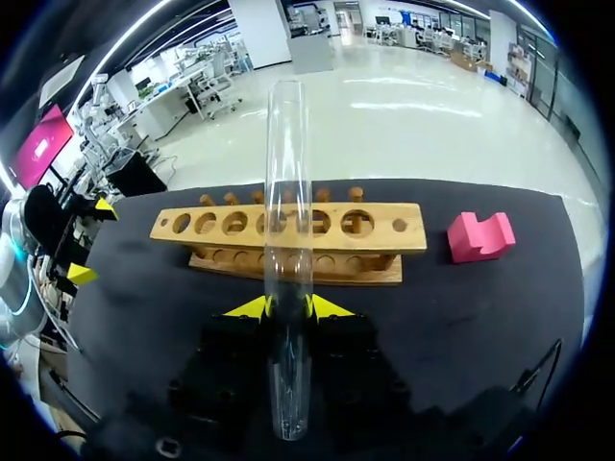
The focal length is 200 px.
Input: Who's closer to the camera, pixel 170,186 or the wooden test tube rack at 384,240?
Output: the wooden test tube rack at 384,240
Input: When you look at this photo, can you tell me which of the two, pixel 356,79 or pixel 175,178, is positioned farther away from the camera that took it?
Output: pixel 356,79
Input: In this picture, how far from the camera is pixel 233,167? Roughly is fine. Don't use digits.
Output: six feet
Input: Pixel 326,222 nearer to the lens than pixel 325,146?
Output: yes
